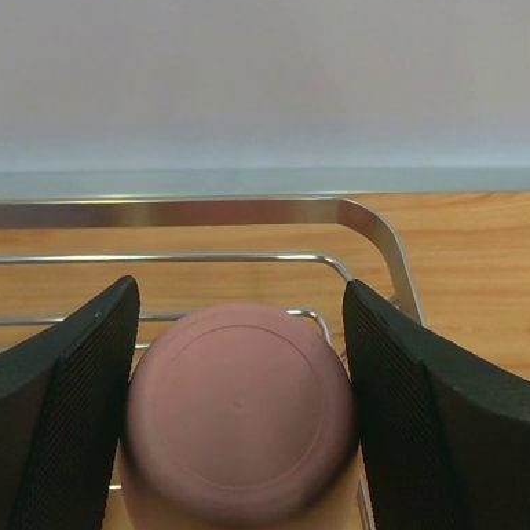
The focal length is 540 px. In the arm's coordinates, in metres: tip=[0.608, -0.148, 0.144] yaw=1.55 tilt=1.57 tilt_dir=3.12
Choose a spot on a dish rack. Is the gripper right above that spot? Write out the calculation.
Dish rack: pixel (295, 212)
Spot straight below the gripper: (227, 443)
Error right in the picture ≈ 0.019 m
Error up in the picture ≈ 0.042 m
Picture right, in the arm's axes = (cos(yaw), sin(yaw)) = (cos(1.55), sin(1.55)) = (0.021, 1.000)
Picture up, in the arm's axes = (-sin(yaw), cos(yaw)) = (-1.000, 0.021)
Move = error right · picture right + error up · picture up = 0.019 · (0.021, 1.000) + 0.042 · (-1.000, 0.021) = (-0.042, 0.020) m
Goal = tip + move = (0.608, -0.148) + (-0.042, 0.020) = (0.566, -0.128) m
Length of the move = √((-0.042)² + 0.020²) = 0.047 m
Lined up (within 0.02 m)? 0.047 ≥ 0.02, so no
